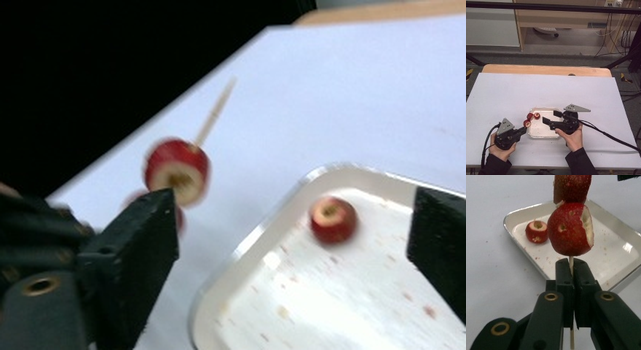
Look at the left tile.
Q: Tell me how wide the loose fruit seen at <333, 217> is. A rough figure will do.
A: 3 centimetres.
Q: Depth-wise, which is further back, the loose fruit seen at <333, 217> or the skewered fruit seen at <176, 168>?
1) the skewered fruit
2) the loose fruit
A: 2) the loose fruit
